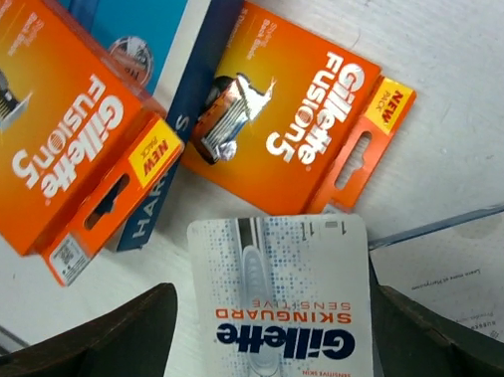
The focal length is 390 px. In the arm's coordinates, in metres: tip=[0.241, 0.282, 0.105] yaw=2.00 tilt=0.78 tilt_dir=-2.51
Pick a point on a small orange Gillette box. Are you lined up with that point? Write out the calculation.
Small orange Gillette box: at (64, 146)
Going straight down, the gripper lands at: (293, 258)
Gap right in the image ~ -0.101 m
Gap up in the image ~ 0.057 m
Image right, in the arm's axes = (cos(yaw), sin(yaw)) = (cos(2.00), sin(2.00)) = (-0.416, 0.909)
Image up, in the arm's axes = (-sin(yaw), cos(yaw)) = (-0.909, -0.416)
Move = gap right * image right + gap up * image up = -0.101 * (-0.416, 0.909) + 0.057 * (-0.909, -0.416) = (-0.010, -0.116) m
Goal = tip + move = (0.241, 0.282) + (-0.010, -0.116) = (0.231, 0.166) m
Distance to move = sqrt((-0.010)**2 + (-0.116)**2) = 0.116 m
Lined up (within 0.02 m)? 0.116 >= 0.02, so no
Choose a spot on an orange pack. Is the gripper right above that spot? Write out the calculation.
Orange pack: at (294, 99)
Going straight down, the gripper lands at: (293, 258)
Gap right in the image ~ -0.002 m
Gap up in the image ~ 0.088 m
Image right, in the arm's axes = (cos(yaw), sin(yaw)) = (cos(2.00), sin(2.00)) = (-0.416, 0.909)
Image up, in the arm's axes = (-sin(yaw), cos(yaw)) = (-0.909, -0.416)
Move = gap right * image right + gap up * image up = -0.002 * (-0.416, 0.909) + 0.088 * (-0.909, -0.416) = (-0.079, -0.038) m
Goal = tip + move = (0.241, 0.282) + (-0.079, -0.038) = (0.162, 0.244) m
Distance to move = sqrt((-0.079)**2 + (-0.038)**2) = 0.088 m
Lined up (within 0.02 m)? 0.088 >= 0.02, so no
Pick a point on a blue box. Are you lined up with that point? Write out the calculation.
Blue box: at (170, 42)
Going straight down, the gripper lands at: (293, 258)
Gap right in the image ~ -0.057 m
Gap up in the image ~ 0.109 m
Image right, in the arm's axes = (cos(yaw), sin(yaw)) = (cos(2.00), sin(2.00)) = (-0.416, 0.909)
Image up, in the arm's axes = (-sin(yaw), cos(yaw)) = (-0.909, -0.416)
Move = gap right * image right + gap up * image up = -0.057 * (-0.416, 0.909) + 0.109 * (-0.909, -0.416) = (-0.075, -0.097) m
Goal = tip + move = (0.241, 0.282) + (-0.075, -0.097) = (0.166, 0.185) m
Distance to move = sqrt((-0.075)**2 + (-0.097)**2) = 0.123 m
Lined up (within 0.02 m)? 0.123 >= 0.02, so no
